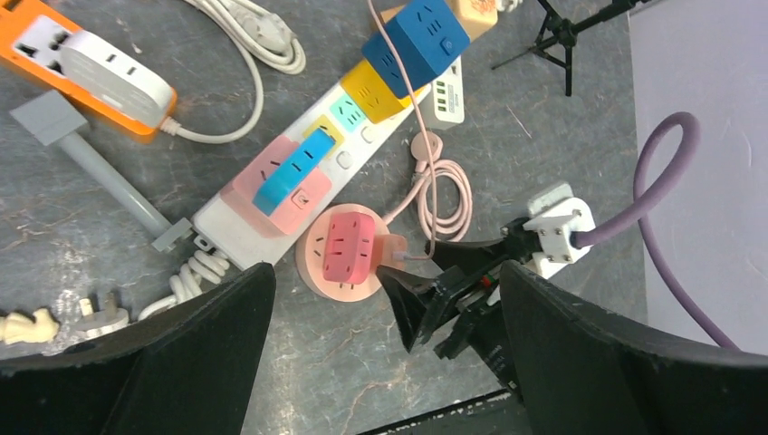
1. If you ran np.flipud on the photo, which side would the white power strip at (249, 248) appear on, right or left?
Left.
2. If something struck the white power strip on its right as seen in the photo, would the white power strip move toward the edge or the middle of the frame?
The edge.
